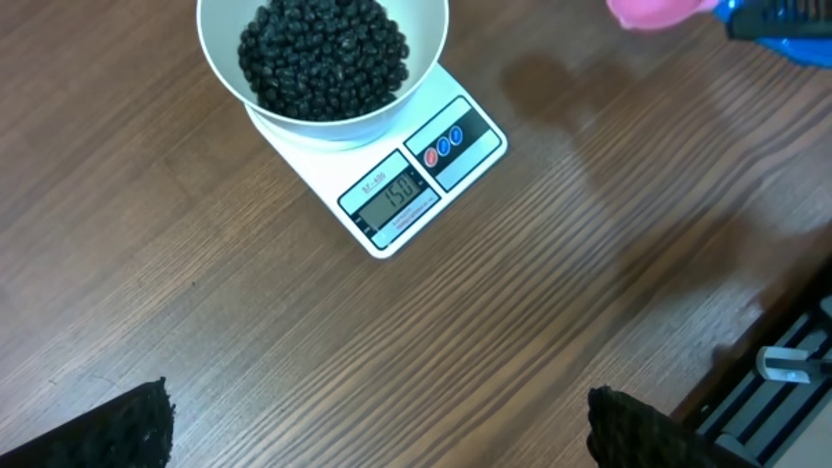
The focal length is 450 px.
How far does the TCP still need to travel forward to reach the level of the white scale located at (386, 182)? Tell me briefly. 11.0 in or so.
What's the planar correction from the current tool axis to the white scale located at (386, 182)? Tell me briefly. It's 0.1 in to the left and 1.5 in down.
